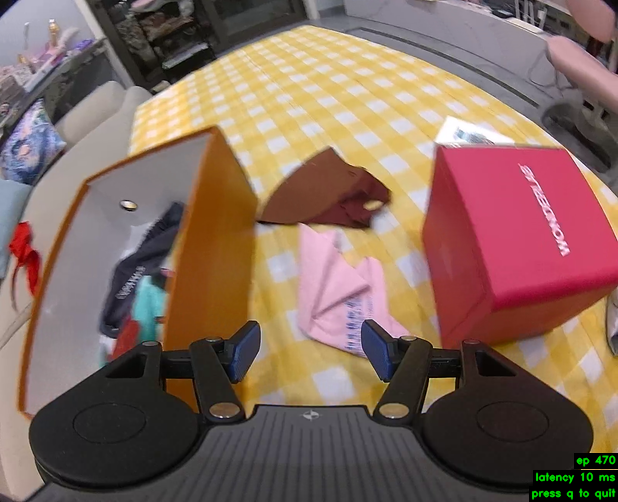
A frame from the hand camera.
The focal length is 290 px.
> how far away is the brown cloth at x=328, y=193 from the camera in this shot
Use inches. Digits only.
12.4
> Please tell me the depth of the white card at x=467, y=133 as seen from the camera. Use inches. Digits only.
12.1
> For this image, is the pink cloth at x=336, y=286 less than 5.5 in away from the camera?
no
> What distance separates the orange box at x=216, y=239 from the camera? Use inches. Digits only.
8.8
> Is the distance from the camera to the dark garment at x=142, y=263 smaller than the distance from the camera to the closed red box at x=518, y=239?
no
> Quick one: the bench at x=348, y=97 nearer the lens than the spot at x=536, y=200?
no
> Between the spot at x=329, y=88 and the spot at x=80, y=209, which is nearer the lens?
spot at x=80, y=209
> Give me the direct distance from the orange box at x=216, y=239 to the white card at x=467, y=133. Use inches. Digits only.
12.8
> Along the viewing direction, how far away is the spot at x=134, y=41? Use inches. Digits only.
58.9
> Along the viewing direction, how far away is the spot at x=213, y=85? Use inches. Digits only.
22.7
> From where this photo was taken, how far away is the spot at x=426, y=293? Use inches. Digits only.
9.5
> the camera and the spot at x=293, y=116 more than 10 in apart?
yes
